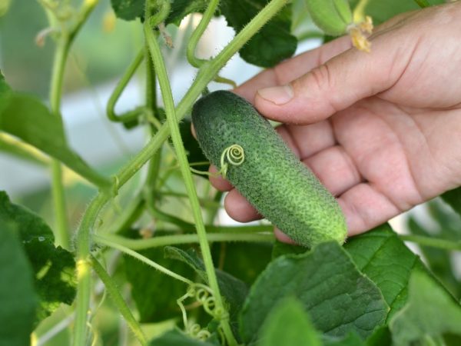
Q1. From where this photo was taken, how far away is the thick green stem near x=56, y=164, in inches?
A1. about 26.8 inches

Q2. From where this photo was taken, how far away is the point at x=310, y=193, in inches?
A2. about 20.8 inches

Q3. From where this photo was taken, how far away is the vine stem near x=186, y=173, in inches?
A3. about 19.7 inches

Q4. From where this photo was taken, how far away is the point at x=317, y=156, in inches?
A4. about 26.0 inches

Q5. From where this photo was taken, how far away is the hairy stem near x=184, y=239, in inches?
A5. about 23.0 inches

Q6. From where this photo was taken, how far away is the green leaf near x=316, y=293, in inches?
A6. about 18.6 inches

